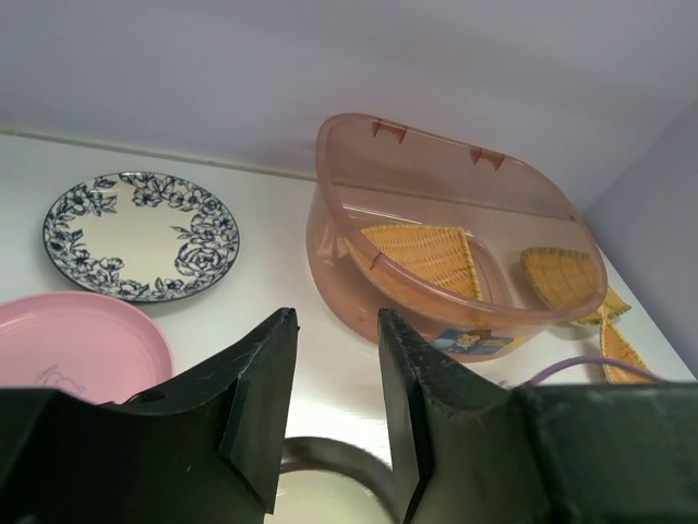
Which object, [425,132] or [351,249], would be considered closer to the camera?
[351,249]

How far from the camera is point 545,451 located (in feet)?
0.10

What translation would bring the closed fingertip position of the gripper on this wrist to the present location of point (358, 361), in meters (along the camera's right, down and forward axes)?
(0.014, 0.099, 0.375)

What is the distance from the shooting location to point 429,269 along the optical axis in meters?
0.64

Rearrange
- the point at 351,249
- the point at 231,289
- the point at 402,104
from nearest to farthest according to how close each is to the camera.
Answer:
the point at 351,249 < the point at 231,289 < the point at 402,104

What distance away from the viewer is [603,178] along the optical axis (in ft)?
3.01

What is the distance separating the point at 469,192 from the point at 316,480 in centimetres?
53.1

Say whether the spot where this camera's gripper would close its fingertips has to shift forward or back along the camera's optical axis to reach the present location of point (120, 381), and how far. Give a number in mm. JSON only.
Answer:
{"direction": "forward", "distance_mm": 260}

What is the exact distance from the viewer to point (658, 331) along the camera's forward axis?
0.80 meters

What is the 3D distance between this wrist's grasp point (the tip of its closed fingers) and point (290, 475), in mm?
288

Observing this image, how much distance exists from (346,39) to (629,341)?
691mm

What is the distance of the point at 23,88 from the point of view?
1.823 feet

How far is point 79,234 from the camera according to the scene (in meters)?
0.49

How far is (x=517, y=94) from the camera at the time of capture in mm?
714

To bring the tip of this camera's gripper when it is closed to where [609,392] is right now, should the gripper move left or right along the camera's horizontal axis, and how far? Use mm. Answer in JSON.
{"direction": "right", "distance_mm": 27}

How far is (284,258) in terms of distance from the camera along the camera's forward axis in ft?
1.94

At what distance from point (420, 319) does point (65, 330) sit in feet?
1.20

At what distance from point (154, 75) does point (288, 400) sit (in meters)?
0.59

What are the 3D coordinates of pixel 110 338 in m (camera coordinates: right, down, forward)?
(-0.244, 0.071, 0.428)

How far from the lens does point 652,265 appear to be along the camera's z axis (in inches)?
33.55

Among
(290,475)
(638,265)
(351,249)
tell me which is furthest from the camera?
(638,265)

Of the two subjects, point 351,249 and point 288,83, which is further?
point 288,83

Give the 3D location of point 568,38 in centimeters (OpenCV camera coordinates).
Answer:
(33.6, -35.5, 65.4)

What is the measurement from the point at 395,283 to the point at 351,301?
9.2cm

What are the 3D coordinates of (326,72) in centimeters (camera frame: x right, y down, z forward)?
(-3.7, -28.6, 62.1)

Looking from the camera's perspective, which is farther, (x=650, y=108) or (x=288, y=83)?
(x=650, y=108)

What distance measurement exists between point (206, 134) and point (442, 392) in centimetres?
66.9
